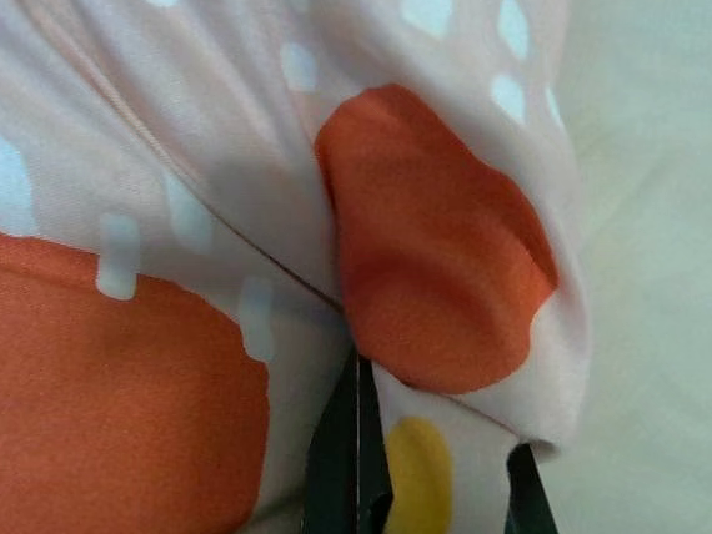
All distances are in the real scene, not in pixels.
<question>Straight-line distance, the spot at pixel [370, 191] to the spot at pixel [431, 326]?</question>
<answer>roughly 22 mm</answer>
<question>Please determine how far apart the spot at pixel [44, 242] and the spot at pixel [270, 66] are.</question>
<answer>roughly 45 mm</answer>
<question>Can you tell how far the spot at pixel [370, 191] is from the camera?</question>
<answer>roughly 76 mm</answer>
<question>Where along the depth axis is the spot at pixel [78, 212], counting from the camera?</question>
<answer>roughly 77 mm</answer>
<question>What's the range from the camera to the spot at pixel [431, 326]?</question>
<answer>roughly 70 mm</answer>
<question>Estimate the distance that separates the spot at pixel [78, 212] and the spot at pixel [26, 273].</question>
<answer>roughly 12 mm</answer>
<question>Along the viewing direction, how far away is the spot at pixel [270, 66]?</question>
<answer>roughly 81 mm</answer>
